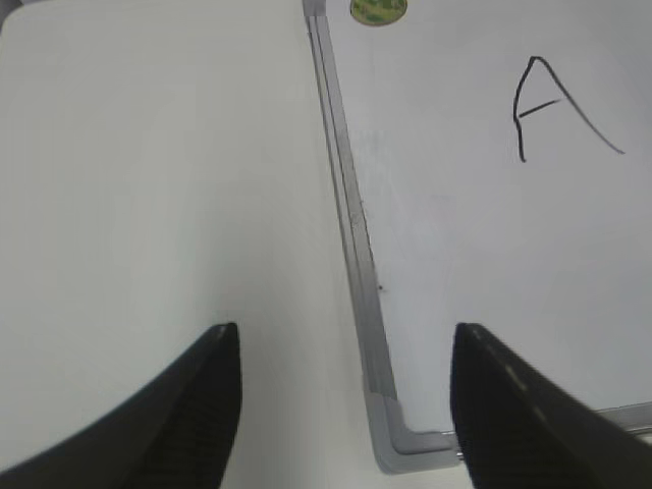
Comparing the surface at <167, 157> and the surface at <375, 417>, the smaller distance from the camera belongs to the surface at <375, 417>.
The distance from the camera to the surface at <549, 84> is 42 cm.
From where the picture was taken, the surface at <401, 468> is about 30 cm away.
The difference in camera distance, the surface at <33, 232> minus the surface at <14, 383>, is 5 cm.
The depth of the surface at <530, 88> is 42 cm.
